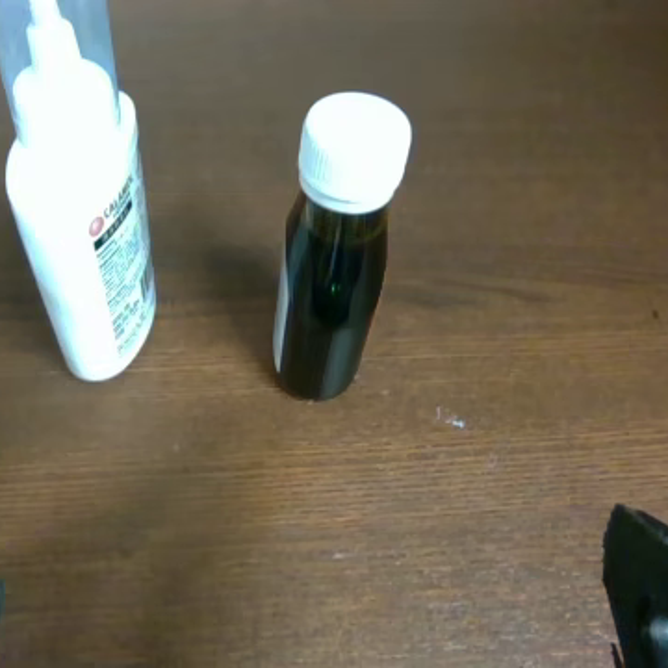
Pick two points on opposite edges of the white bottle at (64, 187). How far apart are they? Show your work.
True size: about 4.0 cm
Opposite edges: (7, 194), (141, 178)
Size in the image = sqrt((141 - 7)^2 + (194 - 178)^2) = 135 px
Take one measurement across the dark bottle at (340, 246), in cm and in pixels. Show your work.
True size: about 3.2 cm
Opposite edges: (286, 237), (386, 255)
Size in the image = sqrt((386 - 286)^2 + (255 - 237)^2) = 102 px
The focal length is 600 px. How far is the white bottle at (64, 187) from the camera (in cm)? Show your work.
Depth = focal length * true size / size in the image = 600 * 4.0 / 135 = 17.8 cm
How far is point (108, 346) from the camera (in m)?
0.22
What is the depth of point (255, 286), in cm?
27.5
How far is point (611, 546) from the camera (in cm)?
8.5
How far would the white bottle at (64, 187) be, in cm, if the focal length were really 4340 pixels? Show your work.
Depth = focal length * true size / size in the image = 4340 * 4.0 / 135 = 128.6 cm
